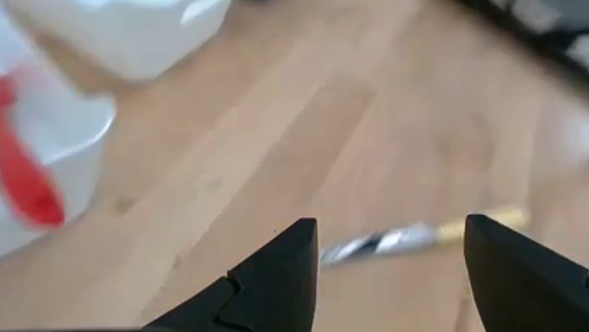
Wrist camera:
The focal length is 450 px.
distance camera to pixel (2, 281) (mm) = 250
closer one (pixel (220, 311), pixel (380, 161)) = pixel (220, 311)
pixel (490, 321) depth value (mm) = 88
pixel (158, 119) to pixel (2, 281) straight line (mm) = 140
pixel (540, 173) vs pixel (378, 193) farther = pixel (540, 173)
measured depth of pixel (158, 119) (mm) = 341
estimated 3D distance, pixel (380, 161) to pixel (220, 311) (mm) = 337
